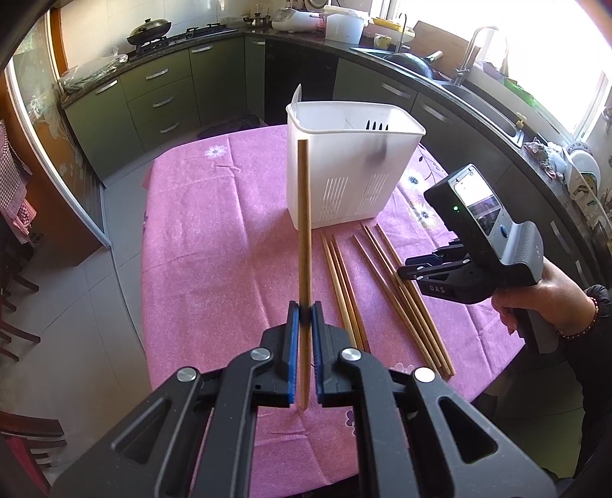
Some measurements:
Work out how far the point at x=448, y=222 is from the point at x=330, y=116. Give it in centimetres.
approx 16.3 cm
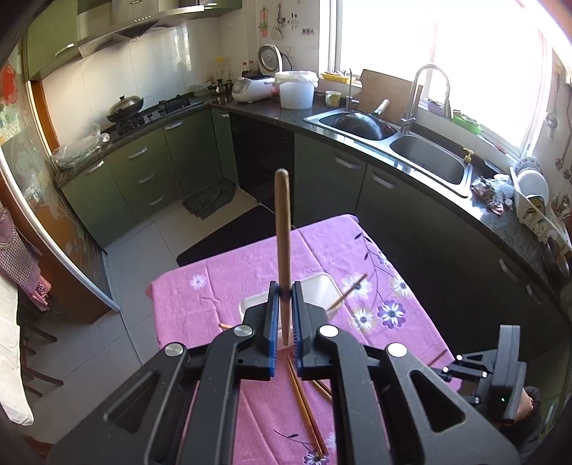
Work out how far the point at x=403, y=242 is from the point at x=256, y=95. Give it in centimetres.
approx 121.0 cm
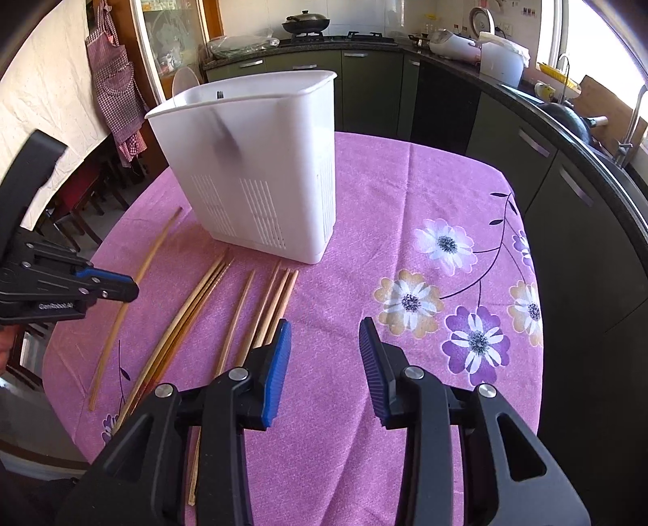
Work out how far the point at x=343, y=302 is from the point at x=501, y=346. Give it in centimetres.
approx 15.3 cm
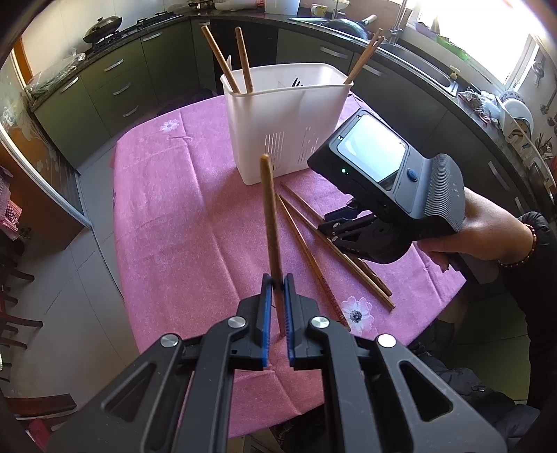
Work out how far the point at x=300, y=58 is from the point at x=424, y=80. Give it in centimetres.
approx 55.8 cm
